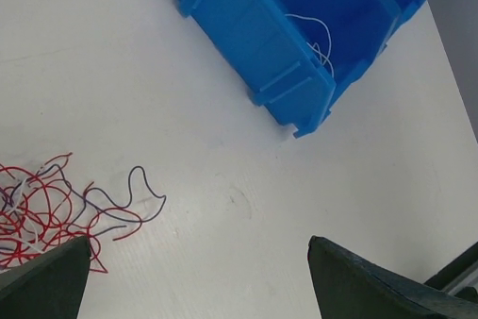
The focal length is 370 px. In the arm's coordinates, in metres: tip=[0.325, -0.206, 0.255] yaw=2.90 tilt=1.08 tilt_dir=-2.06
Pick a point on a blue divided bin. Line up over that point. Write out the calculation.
Blue divided bin: at (249, 9)
Where the gripper would land: (100, 251)
Error right in the image ≈ 0.123 m
Error up in the image ≈ 0.237 m
Image right, in the arm's axes = (cos(yaw), sin(yaw)) = (cos(2.90), sin(2.90)) = (-0.971, 0.239)
Image up, in the arm's axes = (-sin(yaw), cos(yaw)) = (-0.239, -0.971)
Move = error right × image right + error up × image up = 0.123 × (-0.971, 0.239) + 0.237 × (-0.239, -0.971) = (-0.176, -0.201) m
Goal = tip + move = (0.325, -0.206) + (-0.176, -0.201) = (0.149, -0.407) m
Distance to move = √((-0.176)² + (-0.201)²) = 0.267 m
Lined up already (within 0.02 m)? 0.267 ≥ 0.02, so no
